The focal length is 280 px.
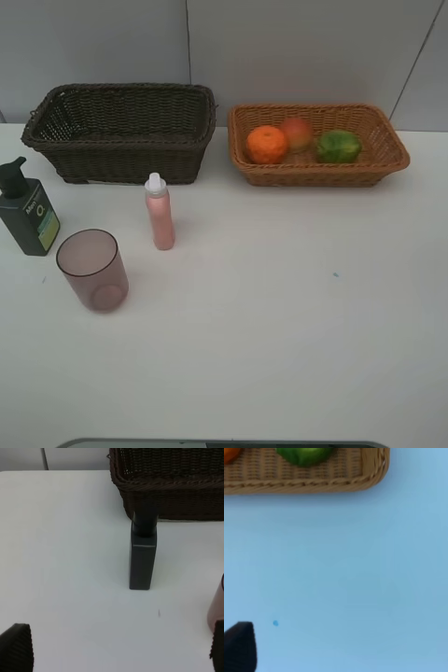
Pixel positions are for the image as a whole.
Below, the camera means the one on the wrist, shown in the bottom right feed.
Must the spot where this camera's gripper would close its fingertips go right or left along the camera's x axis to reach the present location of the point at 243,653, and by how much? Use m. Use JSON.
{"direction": "left", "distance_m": 0.044}

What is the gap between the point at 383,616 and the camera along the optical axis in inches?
14.37

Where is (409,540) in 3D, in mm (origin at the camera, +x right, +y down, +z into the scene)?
(100, -27, 384)

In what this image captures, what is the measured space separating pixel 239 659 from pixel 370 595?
10.94 inches

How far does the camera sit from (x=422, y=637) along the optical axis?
355 mm

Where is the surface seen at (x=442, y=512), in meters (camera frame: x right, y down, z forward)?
(0.147, -0.065, 0.388)

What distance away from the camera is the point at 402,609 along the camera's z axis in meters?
0.36

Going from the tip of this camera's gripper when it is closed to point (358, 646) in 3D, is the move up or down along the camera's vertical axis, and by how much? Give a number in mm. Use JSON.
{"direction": "down", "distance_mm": 79}

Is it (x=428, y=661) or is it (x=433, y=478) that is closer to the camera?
(x=428, y=661)

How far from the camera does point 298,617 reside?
37.3 cm

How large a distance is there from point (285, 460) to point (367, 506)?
5.18 inches

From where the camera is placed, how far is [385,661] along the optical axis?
353mm

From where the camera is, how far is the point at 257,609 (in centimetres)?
38.0

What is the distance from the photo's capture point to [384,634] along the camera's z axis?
36.0 cm

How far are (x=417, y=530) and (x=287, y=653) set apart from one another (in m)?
0.24

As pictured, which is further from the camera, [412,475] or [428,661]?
[412,475]

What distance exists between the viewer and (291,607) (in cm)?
37.7

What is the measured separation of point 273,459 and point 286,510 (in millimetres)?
73

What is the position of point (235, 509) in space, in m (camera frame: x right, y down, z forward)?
(-0.144, -0.072, 0.413)

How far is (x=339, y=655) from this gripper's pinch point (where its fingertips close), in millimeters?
256

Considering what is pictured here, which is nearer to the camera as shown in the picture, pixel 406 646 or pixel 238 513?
pixel 406 646

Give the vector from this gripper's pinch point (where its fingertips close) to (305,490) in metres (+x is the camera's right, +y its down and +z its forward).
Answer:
(-0.047, -0.115, 0.224)

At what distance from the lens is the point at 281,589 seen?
1.258 feet

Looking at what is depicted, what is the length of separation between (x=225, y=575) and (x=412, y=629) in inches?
10.24

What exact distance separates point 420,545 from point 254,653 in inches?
12.05
